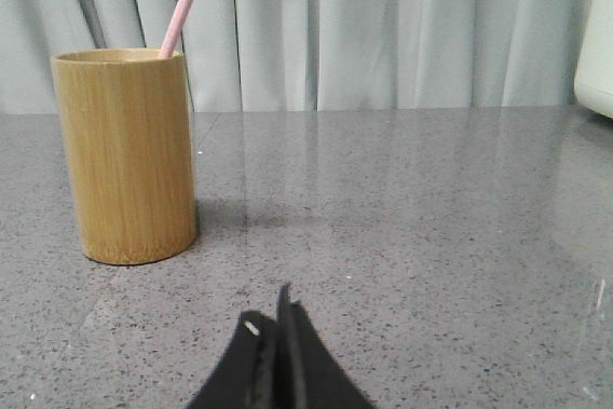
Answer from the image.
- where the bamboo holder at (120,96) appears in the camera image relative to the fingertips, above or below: Above
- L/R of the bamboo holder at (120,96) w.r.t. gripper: Left
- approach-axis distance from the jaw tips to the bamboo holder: 211 mm
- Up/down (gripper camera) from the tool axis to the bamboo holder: Up
